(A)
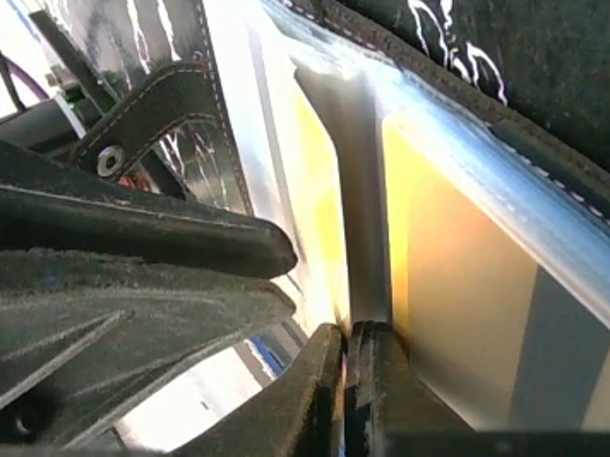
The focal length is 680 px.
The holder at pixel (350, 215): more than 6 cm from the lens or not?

yes

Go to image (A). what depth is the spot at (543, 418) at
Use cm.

9.3 cm

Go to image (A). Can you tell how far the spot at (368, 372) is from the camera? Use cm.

11.2 cm

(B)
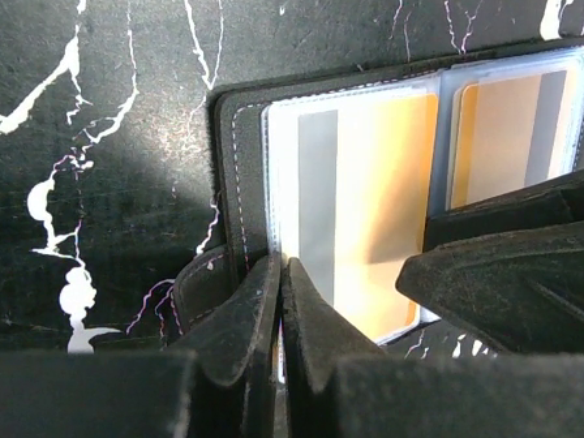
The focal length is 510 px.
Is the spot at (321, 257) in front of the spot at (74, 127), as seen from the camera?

no

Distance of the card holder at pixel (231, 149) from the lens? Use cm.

13.0 cm

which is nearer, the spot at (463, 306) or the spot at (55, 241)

the spot at (55, 241)

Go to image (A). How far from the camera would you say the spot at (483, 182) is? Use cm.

8.6 cm

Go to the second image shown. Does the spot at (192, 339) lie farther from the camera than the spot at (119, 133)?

no

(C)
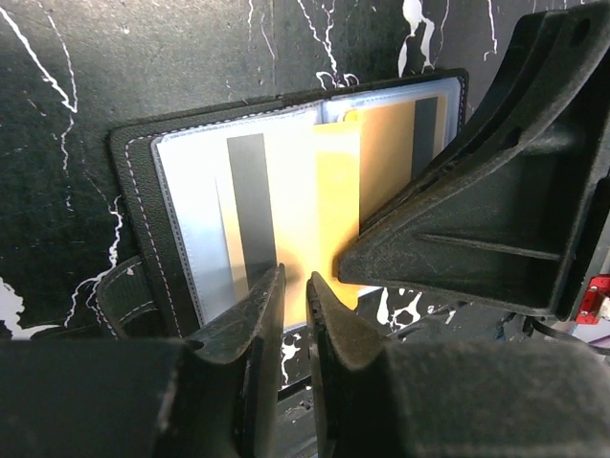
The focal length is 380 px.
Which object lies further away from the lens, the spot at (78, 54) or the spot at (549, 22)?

the spot at (549, 22)

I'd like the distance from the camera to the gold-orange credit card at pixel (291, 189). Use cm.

13.9 cm

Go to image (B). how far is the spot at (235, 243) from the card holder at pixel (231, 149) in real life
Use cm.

2.7 cm

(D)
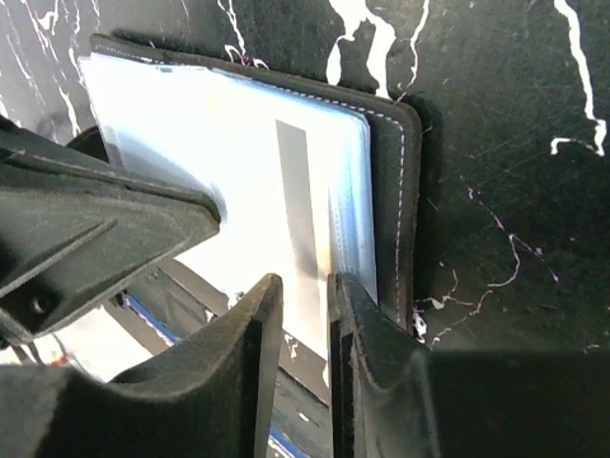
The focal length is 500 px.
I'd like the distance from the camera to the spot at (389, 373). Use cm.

7.5 cm

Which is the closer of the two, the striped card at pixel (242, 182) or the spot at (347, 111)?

the spot at (347, 111)

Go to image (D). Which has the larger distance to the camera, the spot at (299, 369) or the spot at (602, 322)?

the spot at (299, 369)

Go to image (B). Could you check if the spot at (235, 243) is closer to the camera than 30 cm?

yes

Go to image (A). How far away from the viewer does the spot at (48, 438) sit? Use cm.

16.9 cm

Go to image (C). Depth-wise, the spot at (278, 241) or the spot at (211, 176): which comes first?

the spot at (211, 176)

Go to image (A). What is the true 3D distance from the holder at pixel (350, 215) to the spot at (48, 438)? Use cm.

9.6 cm

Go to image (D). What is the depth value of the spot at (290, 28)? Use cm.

13.3 cm

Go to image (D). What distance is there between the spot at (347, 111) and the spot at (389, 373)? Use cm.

6.9 cm

